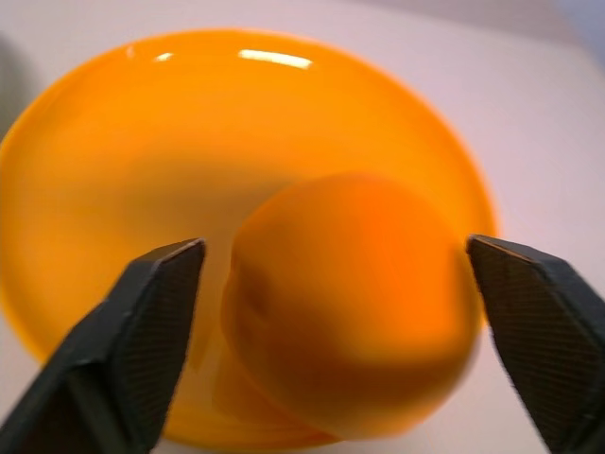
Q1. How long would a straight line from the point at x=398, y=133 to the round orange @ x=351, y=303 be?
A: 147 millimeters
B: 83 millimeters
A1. A

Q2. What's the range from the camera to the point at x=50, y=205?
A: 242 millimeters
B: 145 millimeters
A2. B

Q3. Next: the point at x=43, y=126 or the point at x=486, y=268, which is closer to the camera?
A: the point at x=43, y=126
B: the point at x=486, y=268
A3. B

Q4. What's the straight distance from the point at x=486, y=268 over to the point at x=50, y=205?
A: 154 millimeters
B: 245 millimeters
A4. A

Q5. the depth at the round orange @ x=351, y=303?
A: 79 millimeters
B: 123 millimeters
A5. A

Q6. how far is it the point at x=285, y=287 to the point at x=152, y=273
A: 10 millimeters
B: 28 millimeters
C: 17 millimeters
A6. B

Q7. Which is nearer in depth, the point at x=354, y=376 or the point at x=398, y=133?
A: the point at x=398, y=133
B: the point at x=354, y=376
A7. B

